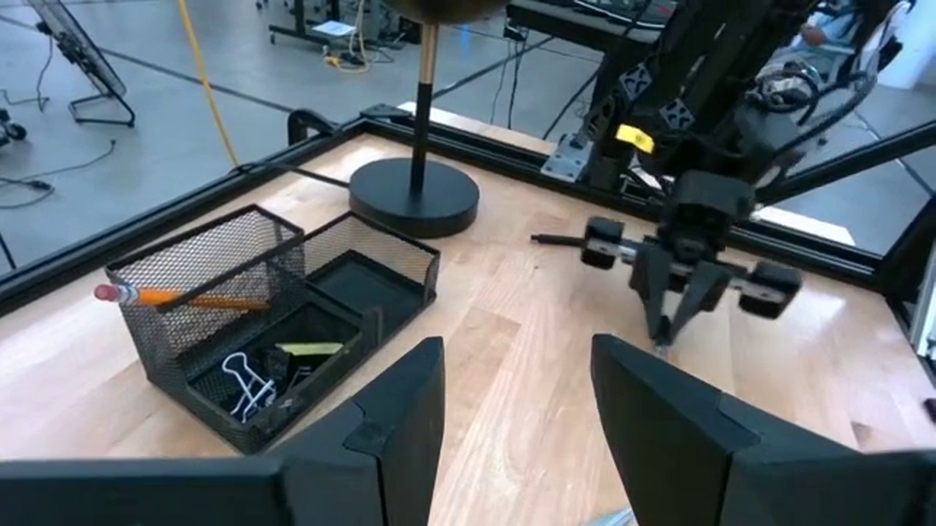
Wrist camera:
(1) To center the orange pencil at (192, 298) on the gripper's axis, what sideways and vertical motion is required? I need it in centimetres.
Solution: 17.3 cm left, then 5.4 cm down
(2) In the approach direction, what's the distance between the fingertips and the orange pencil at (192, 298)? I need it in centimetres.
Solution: roughly 15.3 cm
